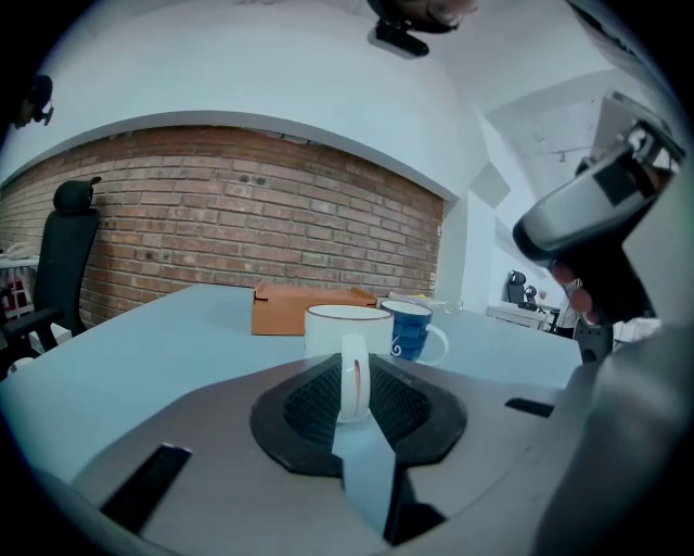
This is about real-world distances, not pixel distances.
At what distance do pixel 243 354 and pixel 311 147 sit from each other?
32.39 inches

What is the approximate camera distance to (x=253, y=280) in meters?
0.603

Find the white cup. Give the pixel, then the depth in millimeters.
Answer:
(348, 325), 113 millimeters

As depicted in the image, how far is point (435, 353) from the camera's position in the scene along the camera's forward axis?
27.6cm

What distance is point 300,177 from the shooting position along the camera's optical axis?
0.628 metres

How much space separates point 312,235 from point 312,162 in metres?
0.336

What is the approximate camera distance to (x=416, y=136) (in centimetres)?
67.0

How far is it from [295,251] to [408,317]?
572mm

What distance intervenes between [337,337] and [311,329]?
0.071ft

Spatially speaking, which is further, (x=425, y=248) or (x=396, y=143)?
(x=425, y=248)

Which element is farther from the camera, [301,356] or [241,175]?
[241,175]

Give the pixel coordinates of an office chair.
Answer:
[65,249]

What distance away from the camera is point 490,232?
0.906m

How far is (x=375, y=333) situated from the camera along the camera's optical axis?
114 millimetres

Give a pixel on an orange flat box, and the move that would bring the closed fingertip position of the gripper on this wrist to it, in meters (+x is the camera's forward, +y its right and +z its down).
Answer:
(280, 313), offset (0.157, -0.126, 0.009)

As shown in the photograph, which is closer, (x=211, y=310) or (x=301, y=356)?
(x=301, y=356)

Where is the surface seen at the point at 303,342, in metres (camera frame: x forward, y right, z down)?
(0.265, -0.079, 0.113)

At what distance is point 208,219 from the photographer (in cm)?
50.9

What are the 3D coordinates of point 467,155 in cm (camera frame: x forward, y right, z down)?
(75.2, 74.3, -75.9)

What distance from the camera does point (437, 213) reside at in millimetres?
949
